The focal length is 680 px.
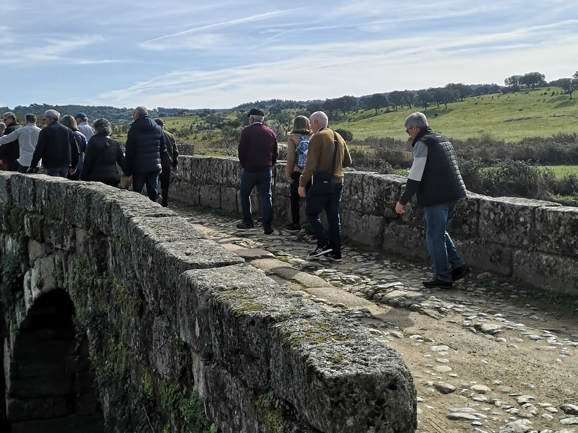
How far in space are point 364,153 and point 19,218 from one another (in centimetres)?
2076

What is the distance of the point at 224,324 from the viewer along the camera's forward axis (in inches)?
124

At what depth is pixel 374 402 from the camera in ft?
7.71

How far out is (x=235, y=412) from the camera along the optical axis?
314cm

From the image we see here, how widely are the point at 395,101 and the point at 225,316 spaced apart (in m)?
70.7

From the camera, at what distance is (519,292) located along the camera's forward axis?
6.37 m

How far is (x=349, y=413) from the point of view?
2.32m

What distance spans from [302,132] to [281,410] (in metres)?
6.59

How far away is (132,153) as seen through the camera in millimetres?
9154

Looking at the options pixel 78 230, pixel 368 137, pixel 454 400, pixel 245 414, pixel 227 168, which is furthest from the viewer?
pixel 368 137

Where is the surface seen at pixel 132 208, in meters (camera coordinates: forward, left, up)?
(5.35, 1.24, 0.07)

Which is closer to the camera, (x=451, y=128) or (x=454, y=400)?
(x=454, y=400)

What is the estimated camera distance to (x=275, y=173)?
1071 cm

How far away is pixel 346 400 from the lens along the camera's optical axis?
7.61 feet

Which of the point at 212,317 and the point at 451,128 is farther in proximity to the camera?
the point at 451,128

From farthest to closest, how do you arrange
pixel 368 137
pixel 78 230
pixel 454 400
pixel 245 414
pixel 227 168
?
pixel 368 137 → pixel 227 168 → pixel 78 230 → pixel 454 400 → pixel 245 414

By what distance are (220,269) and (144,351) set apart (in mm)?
1142

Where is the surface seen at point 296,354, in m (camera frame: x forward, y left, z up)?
(2.54, -0.03, -0.52)

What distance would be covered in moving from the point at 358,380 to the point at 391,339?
268 cm

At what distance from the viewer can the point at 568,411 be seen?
3688 mm

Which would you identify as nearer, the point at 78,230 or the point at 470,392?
the point at 470,392

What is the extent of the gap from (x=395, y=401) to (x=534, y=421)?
155 cm

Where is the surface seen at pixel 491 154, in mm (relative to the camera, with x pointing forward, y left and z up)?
(27690, -8159, 2491)
